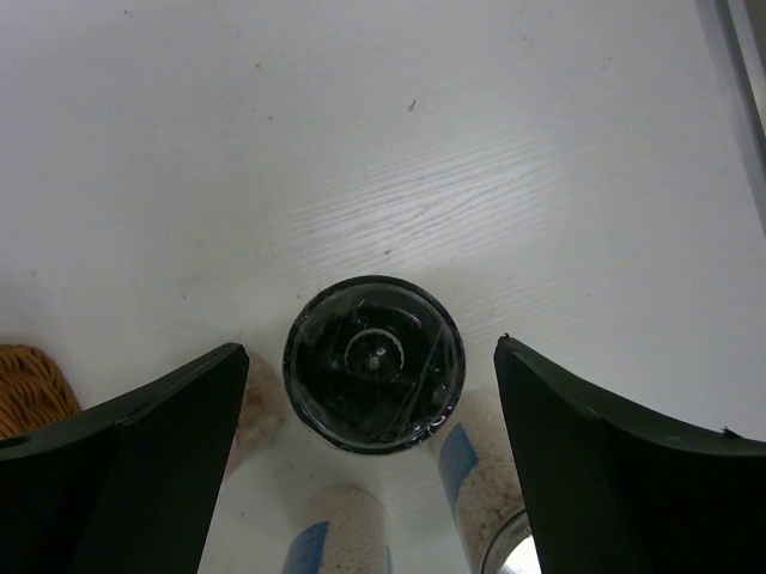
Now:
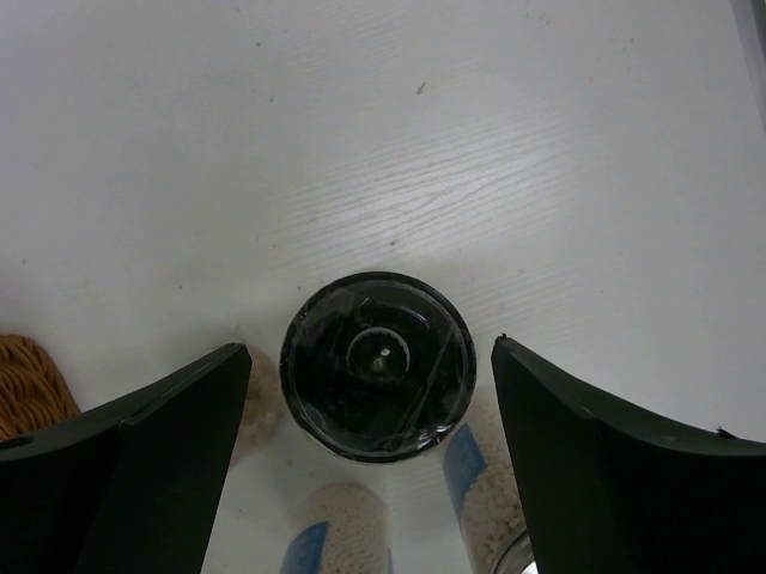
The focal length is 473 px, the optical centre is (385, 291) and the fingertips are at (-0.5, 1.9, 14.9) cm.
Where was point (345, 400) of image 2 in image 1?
[343, 395]
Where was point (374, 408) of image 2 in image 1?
[371, 402]
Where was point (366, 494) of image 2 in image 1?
[365, 495]
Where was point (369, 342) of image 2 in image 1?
[366, 342]
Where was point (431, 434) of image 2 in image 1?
[424, 427]
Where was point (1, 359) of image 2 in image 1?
[12, 368]
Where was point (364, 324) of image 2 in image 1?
[361, 325]
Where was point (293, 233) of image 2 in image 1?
[292, 244]
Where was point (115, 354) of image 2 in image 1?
[121, 363]
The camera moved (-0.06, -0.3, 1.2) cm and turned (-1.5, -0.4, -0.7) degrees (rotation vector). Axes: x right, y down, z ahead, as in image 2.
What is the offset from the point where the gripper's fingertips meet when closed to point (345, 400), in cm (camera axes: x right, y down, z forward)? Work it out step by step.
Same point in image 1: (343, 395)
Lens distortion: small
Without the rotation = (343, 395) rotated by (1.5, 0.4, 0.7) degrees = (345, 382)
Shift in y = 382 - 400 = -18 px
Pixels from centre = 382 - 291 = 91 px
Depth = (focal length * move down - pixels from centre * move ahead) / shift = (473 * (-0.3) - 91 * 1.2) / (-18) = (-141.9 - 109.2) / (-18) = -251.1 / (-18) = 13.9 cm
Right of the camera = (x - centre x) * depth / focal length = (345 - 385) * 13.9 / 473 = -1.2 cm
Down from the camera = (y - centre y) * depth / focal length = (400 - 291) * 13.9 / 473 = 3.2 cm
From the fingertips = (right, down, depth) - fingertips = (-1.2, 3.2, 13.9) - (-0.5, 1.9, 14.9) = (-0.7, 1.3, -1.0) cm
If I closed now, would that point be between the fingertips? yes
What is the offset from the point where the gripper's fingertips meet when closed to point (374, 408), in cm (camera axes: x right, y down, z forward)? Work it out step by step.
Same point in image 1: (371, 402)
Lens distortion: small
Without the rotation = (371, 402) rotated by (1.5, 0.4, 0.7) degrees = (373, 389)
Shift in y = 389 - 408 = -19 px
Pixels from centre = 389 - 291 = 98 px
Depth = (focal length * move down - pixels from centre * move ahead) / shift = (473 * (-0.3) - 98 * 1.2) / (-19) = (-141.9 - 117.6) / (-19) = -259.5 / (-19) = 13.7 cm
Right of the camera = (x - centre x) * depth / focal length = (374 - 385) * 13.7 / 473 = -0.3 cm
Down from the camera = (y - centre y) * depth / focal length = (408 - 291) * 13.7 / 473 = 3.4 cm
From the fingertips = (right, down, depth) - fingertips = (-0.3, 3.4, 13.7) - (-0.5, 1.9, 14.9) = (0.2, 1.5, -1.2) cm
If I closed now, would that point be between the fingertips? yes
